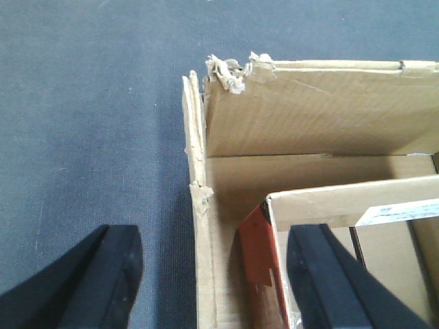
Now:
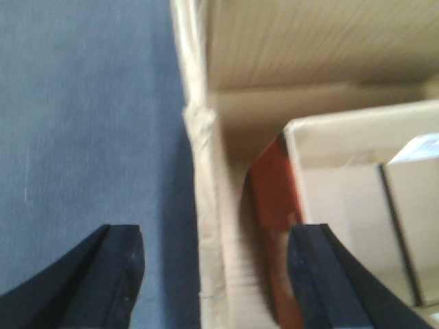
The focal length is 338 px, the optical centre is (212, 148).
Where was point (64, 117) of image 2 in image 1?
[77, 175]
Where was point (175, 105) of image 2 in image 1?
[175, 166]
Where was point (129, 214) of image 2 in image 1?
hidden
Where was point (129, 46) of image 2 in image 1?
[139, 115]
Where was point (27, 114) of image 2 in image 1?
[44, 172]
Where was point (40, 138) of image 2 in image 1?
[54, 194]
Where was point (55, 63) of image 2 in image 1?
[72, 127]
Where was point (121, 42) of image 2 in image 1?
[131, 111]
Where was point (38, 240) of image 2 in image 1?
hidden
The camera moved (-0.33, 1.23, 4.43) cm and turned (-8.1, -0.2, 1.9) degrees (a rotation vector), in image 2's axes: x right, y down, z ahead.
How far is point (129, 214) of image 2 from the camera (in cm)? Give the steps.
Same point in image 1: hidden, so can't triangulate
Estimated depth ≈ 31.6 cm
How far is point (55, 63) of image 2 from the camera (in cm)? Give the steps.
Same point in image 1: (72, 127)
Lens distortion: small
Corrected for the turn = (72, 127) rotated by (8.1, 0.2, -1.9) degrees = (69, 83)
Shift in y = 83 - 63 = 20 px
Pixels from centre = 83 - 148 = -65 px
Depth = (focal length × move down - pixels from centre × move ahead) / shift = (338 × 1.23 - (-65) × 4.43) / 20 = (415.74 - (-287.95)) / 20 = 703.69 / 20 = 35.2 cm
